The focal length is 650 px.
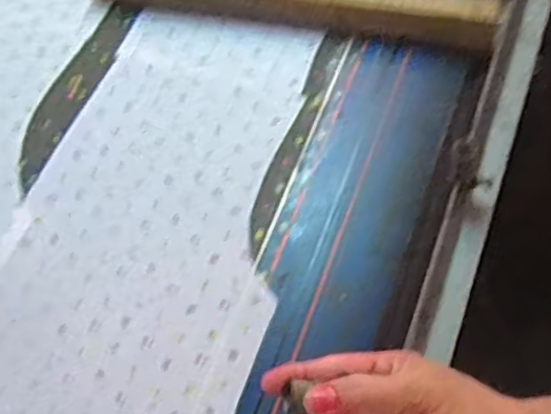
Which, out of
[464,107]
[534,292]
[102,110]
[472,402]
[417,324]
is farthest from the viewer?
[534,292]

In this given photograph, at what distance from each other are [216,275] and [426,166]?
0.218 meters

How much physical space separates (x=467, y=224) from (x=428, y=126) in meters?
0.106

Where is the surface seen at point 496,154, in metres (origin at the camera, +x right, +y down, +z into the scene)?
(0.209, -0.049, 0.605)

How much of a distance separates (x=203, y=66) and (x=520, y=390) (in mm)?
1149

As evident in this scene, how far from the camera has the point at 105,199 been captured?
64.2 centimetres

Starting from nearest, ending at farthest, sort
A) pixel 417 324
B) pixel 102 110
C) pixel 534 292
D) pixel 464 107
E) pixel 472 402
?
pixel 472 402 → pixel 417 324 → pixel 464 107 → pixel 102 110 → pixel 534 292

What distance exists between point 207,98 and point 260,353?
0.271 metres

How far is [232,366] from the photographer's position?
54.9 cm

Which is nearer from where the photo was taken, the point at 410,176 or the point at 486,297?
the point at 410,176

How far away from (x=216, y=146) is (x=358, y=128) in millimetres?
139

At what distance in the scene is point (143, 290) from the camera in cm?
59.2

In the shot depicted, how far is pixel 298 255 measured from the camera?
58.8 centimetres

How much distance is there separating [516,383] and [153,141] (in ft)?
3.769

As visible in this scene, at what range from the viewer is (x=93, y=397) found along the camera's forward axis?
1.813ft

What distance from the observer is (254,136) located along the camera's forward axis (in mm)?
649

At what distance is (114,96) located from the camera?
0.698 metres

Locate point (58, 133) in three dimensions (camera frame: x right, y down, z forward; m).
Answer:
(-0.215, -0.071, 0.690)

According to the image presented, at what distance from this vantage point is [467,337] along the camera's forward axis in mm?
1493

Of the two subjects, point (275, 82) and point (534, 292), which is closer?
point (275, 82)

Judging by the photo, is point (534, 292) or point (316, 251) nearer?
point (316, 251)

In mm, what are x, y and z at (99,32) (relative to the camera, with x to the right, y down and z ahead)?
(-187, -186, 749)

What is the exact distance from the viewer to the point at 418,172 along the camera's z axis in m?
0.605
